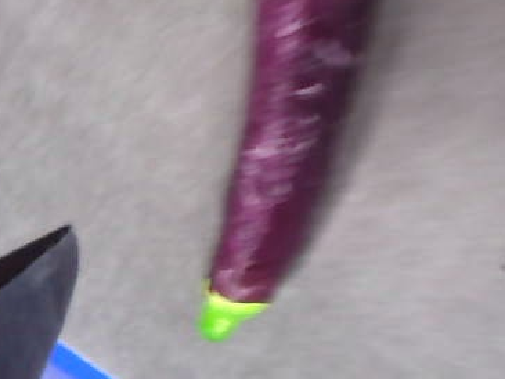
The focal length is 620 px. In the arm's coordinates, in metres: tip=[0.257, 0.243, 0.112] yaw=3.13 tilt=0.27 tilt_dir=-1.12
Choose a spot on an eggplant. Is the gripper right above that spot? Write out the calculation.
Eggplant: pixel (296, 104)
Spot straight below the gripper: (327, 168)
Gap right in the image ≈ -0.008 m
Gap up in the image ≈ 0.024 m
Image right, in the arm's axes = (cos(yaw), sin(yaw)) = (cos(3.13), sin(3.13)) = (-1.000, 0.012)
Image up, in the arm's axes = (-sin(yaw), cos(yaw)) = (-0.012, -1.000)
Move = gap right × image right + gap up × image up = -0.008 × (-1.000, 0.012) + 0.024 × (-0.012, -1.000) = (0.008, -0.024) m
New position = tip + move = (0.257, 0.243) + (0.008, -0.024) = (0.265, 0.219) m
Length of the move = √(0.008² + (-0.024)²) = 0.025 m
Lined up (within 0.02 m)? 0.025 ≥ 0.02, so no
